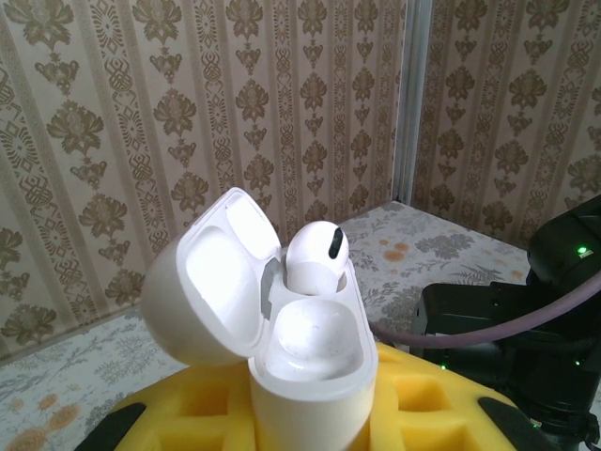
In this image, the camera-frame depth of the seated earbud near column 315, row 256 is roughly 8 centimetres.
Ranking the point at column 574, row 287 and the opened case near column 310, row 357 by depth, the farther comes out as the point at column 574, row 287.
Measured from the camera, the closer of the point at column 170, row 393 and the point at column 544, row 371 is the point at column 170, row 393.
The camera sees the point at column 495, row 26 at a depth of 70 centimetres.
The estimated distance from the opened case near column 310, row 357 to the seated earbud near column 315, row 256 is 3 centimetres.
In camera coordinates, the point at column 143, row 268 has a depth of 63 centimetres.
